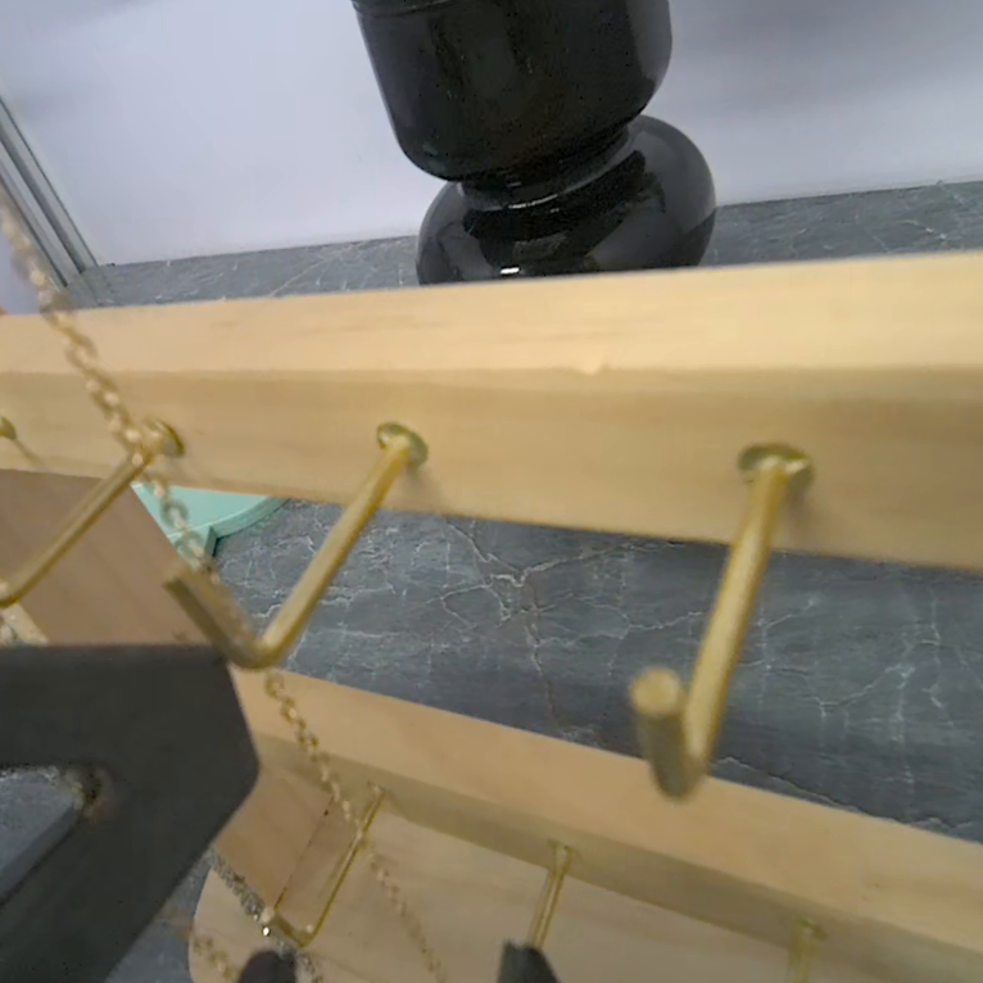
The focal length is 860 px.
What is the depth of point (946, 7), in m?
0.38
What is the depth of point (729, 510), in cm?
8.4
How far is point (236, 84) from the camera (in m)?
0.59
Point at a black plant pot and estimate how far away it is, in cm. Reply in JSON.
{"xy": [520, 51], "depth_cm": 21.4}
